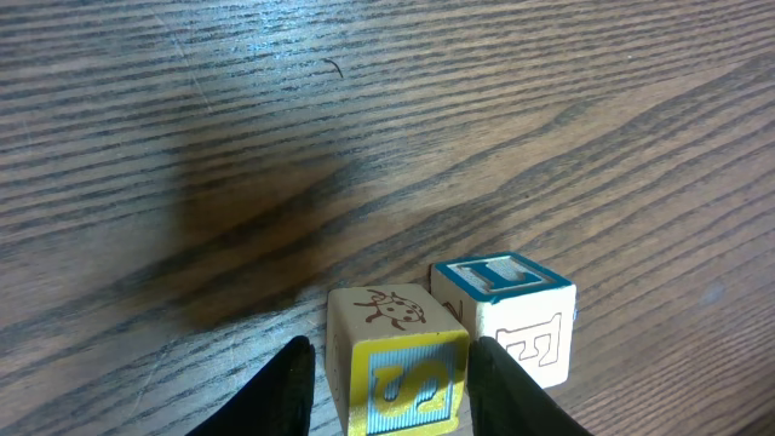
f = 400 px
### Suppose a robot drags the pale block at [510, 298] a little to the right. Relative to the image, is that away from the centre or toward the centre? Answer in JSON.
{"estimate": "away from the centre"}

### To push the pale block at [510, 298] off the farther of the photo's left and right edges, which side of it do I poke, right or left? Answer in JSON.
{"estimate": "right"}

